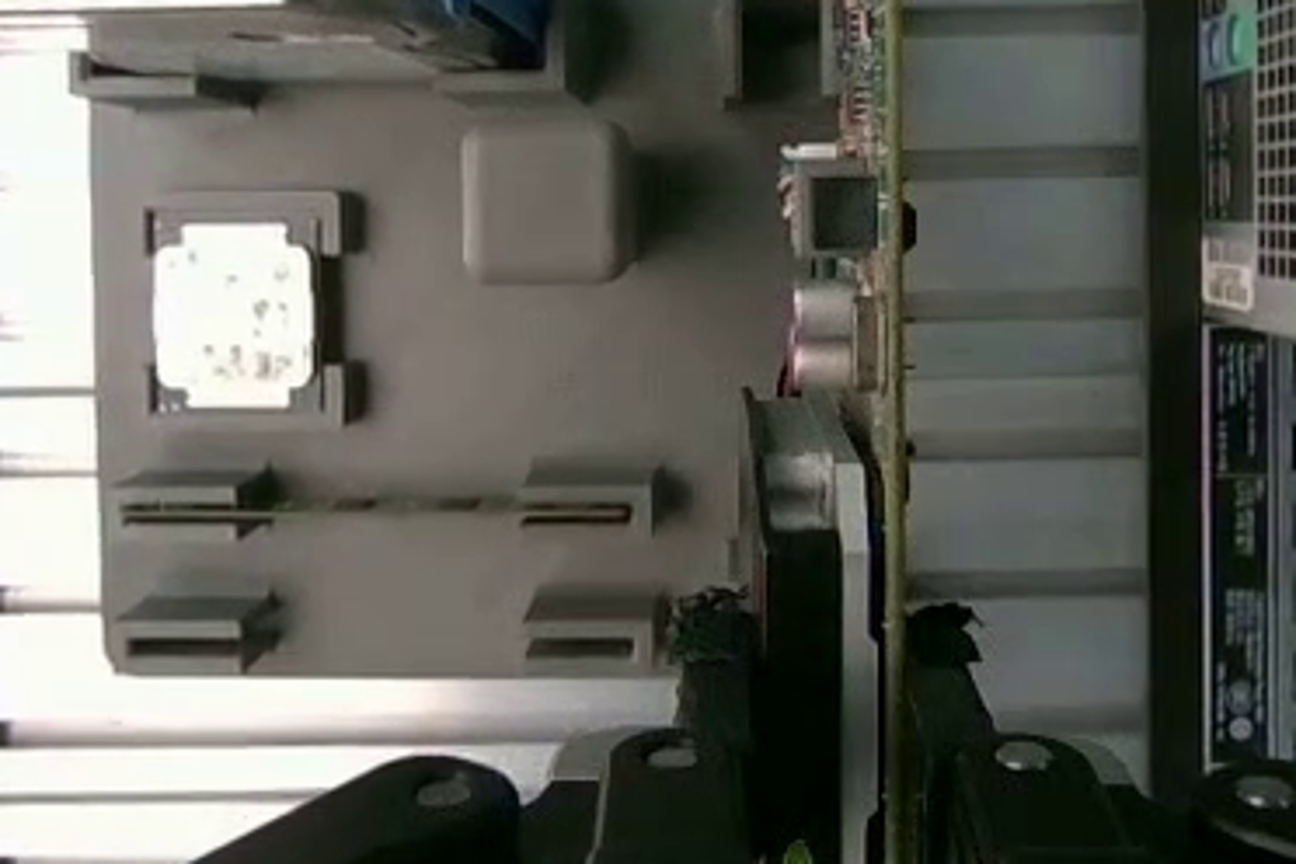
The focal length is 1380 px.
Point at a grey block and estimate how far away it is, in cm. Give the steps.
Pixel: (545, 179)
Edges: (465, 200), (628, 200)
Size in pixels = 628 − 465 = 163 px
Actual size ≈ 2.9 cm
Depth = focal length × actual size ÷ size in pixels = 1380 × 2.9 ÷ 163 = 24.6 cm
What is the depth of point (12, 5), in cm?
23.8
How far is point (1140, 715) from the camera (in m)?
0.386
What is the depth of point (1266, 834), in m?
0.097
